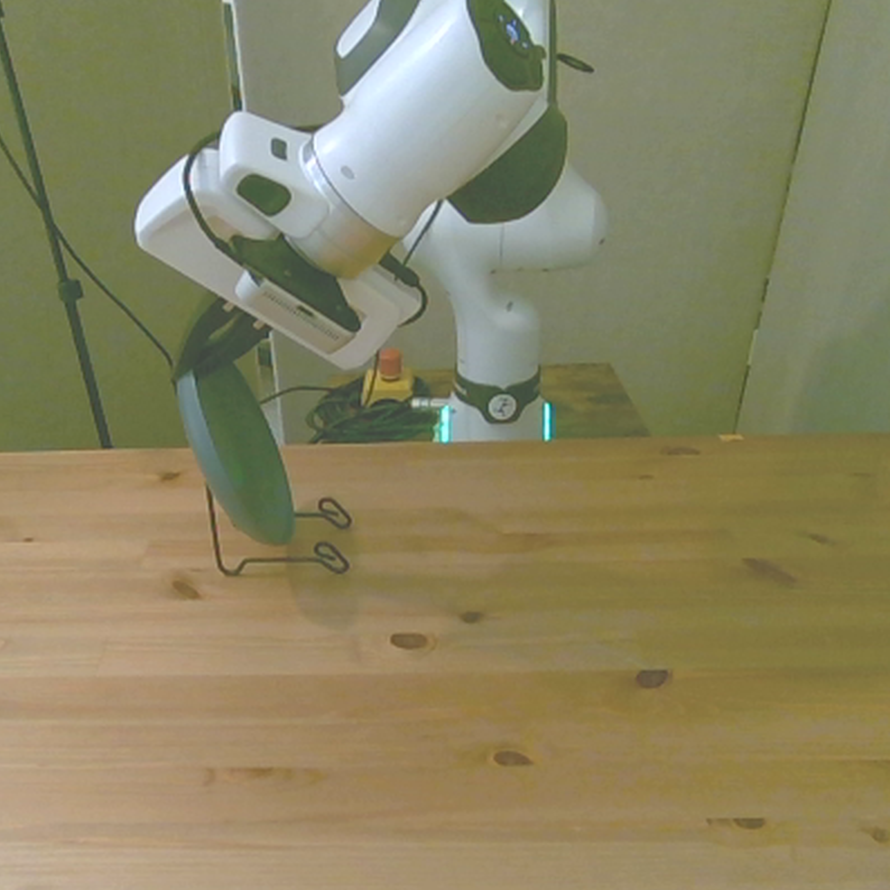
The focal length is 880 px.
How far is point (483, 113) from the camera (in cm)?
50.7
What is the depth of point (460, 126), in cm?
51.1
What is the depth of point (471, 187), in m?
0.626
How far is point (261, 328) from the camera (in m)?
0.657
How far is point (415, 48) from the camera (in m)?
0.503
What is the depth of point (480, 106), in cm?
50.4
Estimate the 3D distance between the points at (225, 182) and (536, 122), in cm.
22.5
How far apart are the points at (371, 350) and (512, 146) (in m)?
0.174
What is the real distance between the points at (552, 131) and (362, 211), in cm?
16.5
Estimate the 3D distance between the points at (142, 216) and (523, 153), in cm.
26.3
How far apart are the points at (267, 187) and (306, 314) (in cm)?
11.5
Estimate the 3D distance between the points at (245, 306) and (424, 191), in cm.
16.3
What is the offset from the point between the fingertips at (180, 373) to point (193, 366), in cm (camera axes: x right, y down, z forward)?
1.5, -0.2, -1.9
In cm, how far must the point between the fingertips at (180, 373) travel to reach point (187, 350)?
3.4
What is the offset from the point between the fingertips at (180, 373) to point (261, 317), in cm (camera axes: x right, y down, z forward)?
7.1, -3.3, -5.2
